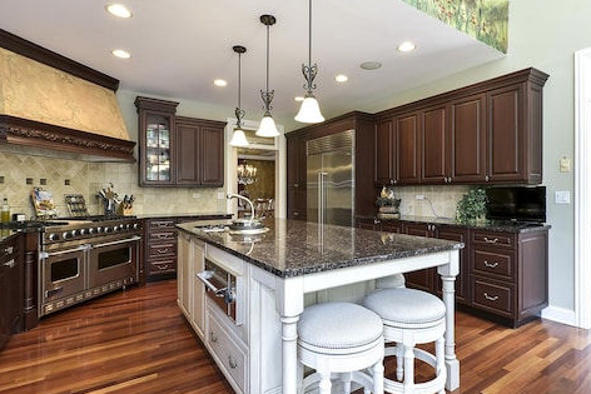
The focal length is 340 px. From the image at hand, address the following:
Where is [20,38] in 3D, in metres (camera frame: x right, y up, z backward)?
(-2.50, 1.46, -3.38)

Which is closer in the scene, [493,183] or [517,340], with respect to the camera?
[517,340]

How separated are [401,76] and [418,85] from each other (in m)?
0.39

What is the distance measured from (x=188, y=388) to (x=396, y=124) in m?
3.67

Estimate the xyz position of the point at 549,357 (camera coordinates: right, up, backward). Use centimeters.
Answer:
(183, -116, -234)

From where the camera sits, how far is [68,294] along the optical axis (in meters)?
3.49

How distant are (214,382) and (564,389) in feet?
6.97

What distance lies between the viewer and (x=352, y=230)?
2.70 metres

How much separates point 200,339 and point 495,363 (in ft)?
7.08

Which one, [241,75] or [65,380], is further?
[241,75]

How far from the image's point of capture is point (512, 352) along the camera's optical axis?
96.1 inches

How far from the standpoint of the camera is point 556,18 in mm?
2984

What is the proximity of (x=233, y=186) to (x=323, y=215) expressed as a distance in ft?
5.24

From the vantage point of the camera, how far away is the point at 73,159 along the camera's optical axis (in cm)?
446

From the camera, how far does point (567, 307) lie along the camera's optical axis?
293 cm

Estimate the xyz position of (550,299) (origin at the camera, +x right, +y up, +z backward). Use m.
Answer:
(2.42, -0.97, -3.06)

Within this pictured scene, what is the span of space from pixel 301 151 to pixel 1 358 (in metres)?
4.46

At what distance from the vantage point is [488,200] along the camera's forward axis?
3.59 m

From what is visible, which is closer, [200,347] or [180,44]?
[200,347]

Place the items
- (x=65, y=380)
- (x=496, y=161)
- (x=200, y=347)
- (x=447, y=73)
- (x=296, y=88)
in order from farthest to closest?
1. (x=296, y=88)
2. (x=447, y=73)
3. (x=496, y=161)
4. (x=200, y=347)
5. (x=65, y=380)

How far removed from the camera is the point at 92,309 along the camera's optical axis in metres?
3.64

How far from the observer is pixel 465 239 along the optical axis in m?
3.23

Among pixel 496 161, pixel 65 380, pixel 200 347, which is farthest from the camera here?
pixel 496 161
